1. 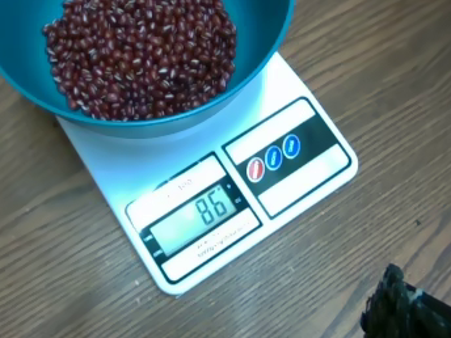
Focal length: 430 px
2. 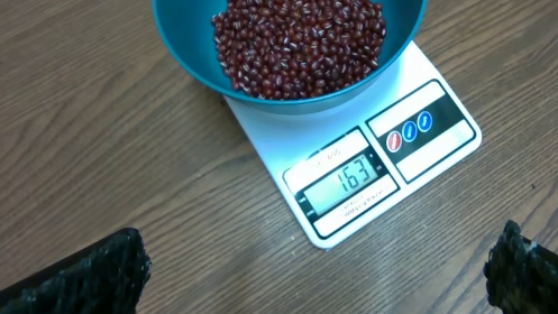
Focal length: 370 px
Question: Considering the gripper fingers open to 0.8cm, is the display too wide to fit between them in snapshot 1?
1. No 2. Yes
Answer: 2. Yes

